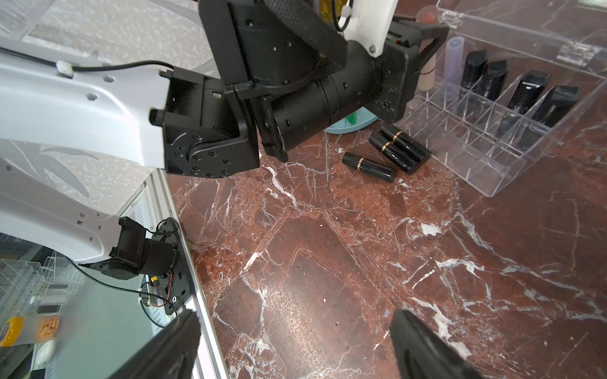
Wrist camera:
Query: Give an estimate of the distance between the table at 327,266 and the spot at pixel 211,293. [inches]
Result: Close to 9 in.
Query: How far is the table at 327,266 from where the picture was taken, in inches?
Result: Roughly 12 in from the viewpoint.
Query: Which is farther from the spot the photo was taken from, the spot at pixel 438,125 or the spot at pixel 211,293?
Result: The spot at pixel 211,293 is deeper.
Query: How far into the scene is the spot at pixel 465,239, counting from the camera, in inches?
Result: The camera is 10 in from the spot at pixel 465,239.
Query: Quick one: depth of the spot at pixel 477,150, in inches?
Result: The depth is 11 in.
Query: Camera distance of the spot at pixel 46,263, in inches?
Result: The depth is 23 in.
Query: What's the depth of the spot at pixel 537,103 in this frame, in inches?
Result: Estimated at 9 in.
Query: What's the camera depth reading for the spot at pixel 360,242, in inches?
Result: Roughly 12 in from the viewpoint.
